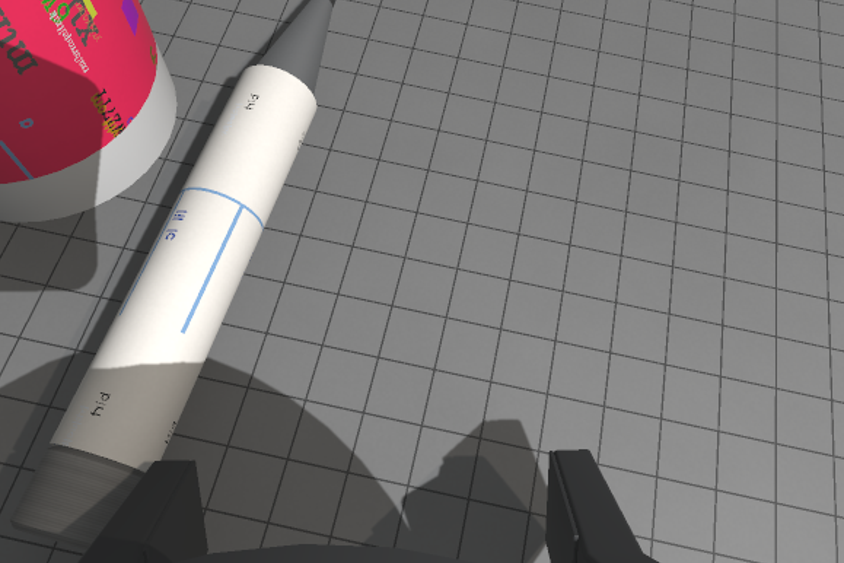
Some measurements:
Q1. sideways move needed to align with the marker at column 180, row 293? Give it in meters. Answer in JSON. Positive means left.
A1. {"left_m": 0.036}

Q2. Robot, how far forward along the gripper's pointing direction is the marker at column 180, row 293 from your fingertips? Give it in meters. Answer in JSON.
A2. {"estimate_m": 0.020}

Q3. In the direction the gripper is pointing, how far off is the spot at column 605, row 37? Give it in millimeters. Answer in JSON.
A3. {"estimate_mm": 92}

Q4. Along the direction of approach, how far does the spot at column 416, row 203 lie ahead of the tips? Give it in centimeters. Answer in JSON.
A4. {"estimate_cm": 5.4}

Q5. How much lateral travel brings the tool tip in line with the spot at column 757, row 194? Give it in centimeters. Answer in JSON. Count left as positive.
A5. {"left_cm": -8.8}

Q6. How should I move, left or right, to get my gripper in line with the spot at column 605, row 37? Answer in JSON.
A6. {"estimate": "right"}

